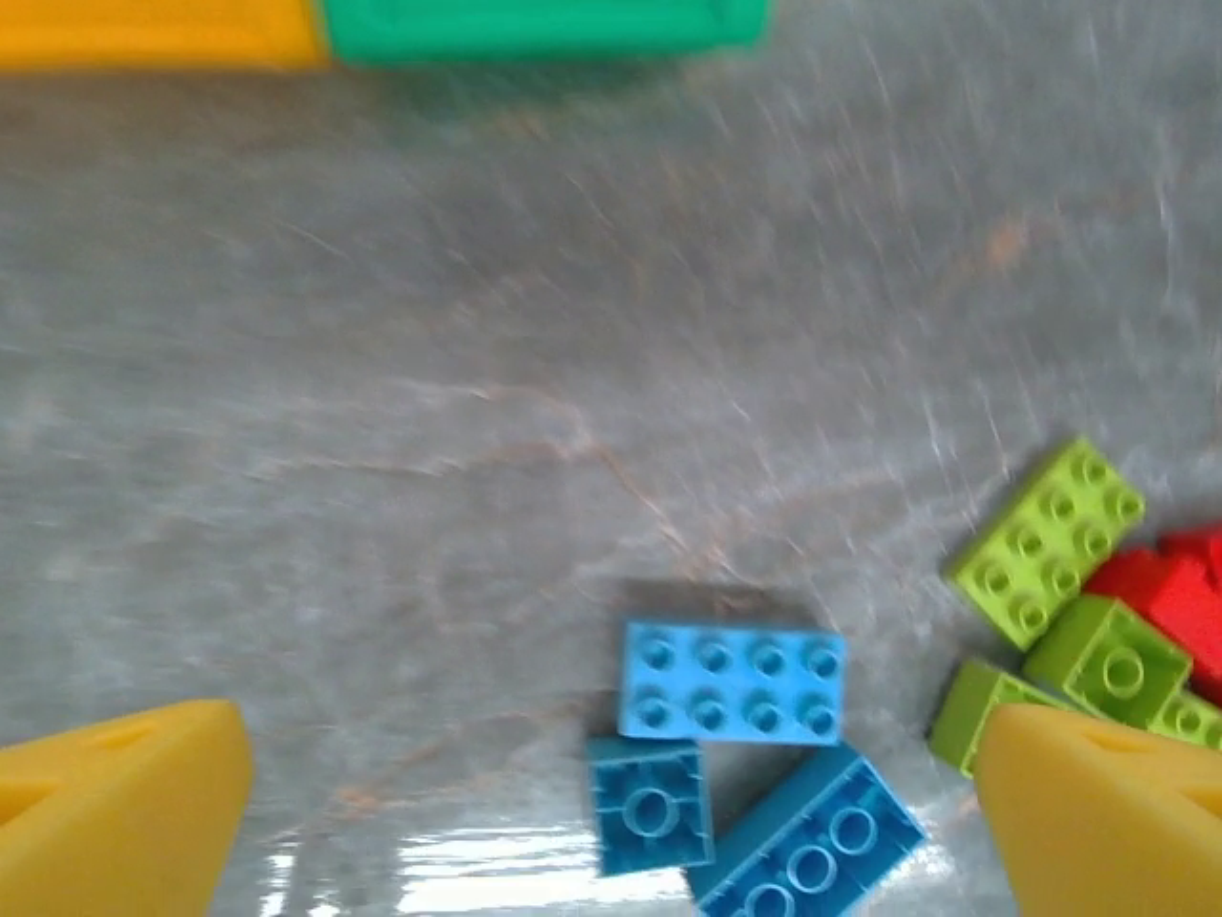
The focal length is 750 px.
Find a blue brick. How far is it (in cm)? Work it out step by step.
Location: (646, 784)
Endpoints: (643, 741), (658, 866)
Size in the image = √((658 − 643)² + (866 − 741)²) = 126 px
Physical size ≈ 3.4 cm
Depth = focal length × physical size / size in the image = 750 × 3.4 / 126 = 20.2 cm
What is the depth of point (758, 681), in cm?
21.4
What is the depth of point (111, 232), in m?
0.217
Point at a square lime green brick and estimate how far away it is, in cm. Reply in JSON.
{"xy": [1100, 658], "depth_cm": 22.6}
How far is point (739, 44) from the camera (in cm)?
21.2
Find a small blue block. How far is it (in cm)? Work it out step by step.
Location: (711, 682)
Endpoints: (623, 678), (840, 690)
Size in the image = √((840 − 623)² + (690 − 678)²) = 217 px
Physical size ≈ 6.4 cm
Depth = focal length × physical size / size in the image = 750 × 6.4 / 217 = 22.1 cm
